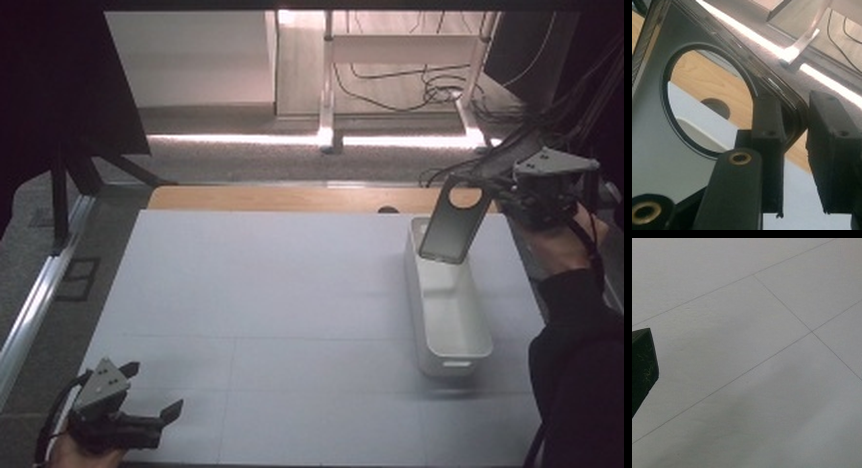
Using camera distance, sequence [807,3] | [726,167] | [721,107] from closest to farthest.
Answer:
[726,167]
[721,107]
[807,3]

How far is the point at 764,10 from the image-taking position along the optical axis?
1.730 meters

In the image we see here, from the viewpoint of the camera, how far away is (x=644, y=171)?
0.171 metres

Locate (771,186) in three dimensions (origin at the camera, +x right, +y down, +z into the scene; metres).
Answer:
(0.007, 0.020, 0.078)

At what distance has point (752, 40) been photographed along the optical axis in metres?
1.580

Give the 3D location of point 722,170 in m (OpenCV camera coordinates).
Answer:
(-0.006, 0.013, 0.067)

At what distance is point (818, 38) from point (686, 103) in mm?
1571

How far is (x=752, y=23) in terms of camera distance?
1688 millimetres

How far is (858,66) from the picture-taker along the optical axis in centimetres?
171.6

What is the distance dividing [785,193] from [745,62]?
0.273 meters

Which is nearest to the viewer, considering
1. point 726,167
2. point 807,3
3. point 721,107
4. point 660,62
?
point 726,167

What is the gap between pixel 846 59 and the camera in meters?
1.721

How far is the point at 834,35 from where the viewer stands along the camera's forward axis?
6.113ft

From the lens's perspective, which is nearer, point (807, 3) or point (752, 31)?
point (752, 31)

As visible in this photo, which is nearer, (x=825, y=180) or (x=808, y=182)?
(x=825, y=180)

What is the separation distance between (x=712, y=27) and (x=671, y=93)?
0.310 meters

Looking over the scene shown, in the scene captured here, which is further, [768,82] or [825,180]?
[768,82]

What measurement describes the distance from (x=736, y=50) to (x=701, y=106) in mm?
304

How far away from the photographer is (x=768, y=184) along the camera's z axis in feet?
0.256

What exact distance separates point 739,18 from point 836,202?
171.8 cm

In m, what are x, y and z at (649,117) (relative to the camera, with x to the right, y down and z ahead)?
(-0.050, 0.001, 0.149)

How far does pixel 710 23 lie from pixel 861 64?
5.974ft

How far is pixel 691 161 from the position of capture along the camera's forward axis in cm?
14.8
